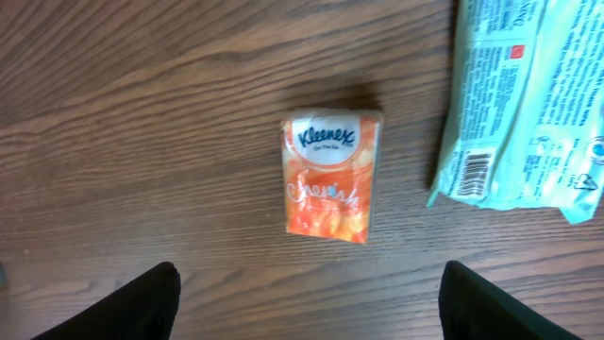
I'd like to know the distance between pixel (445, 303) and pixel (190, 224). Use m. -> I get 0.206 m.
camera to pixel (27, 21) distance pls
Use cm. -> About 20.7 cm from the camera.
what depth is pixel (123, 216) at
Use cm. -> Looks like 26.0 cm.
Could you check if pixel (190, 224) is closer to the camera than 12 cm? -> no
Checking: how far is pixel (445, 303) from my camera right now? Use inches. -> About 3.2 in.
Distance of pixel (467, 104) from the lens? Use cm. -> Its depth is about 13.6 cm.
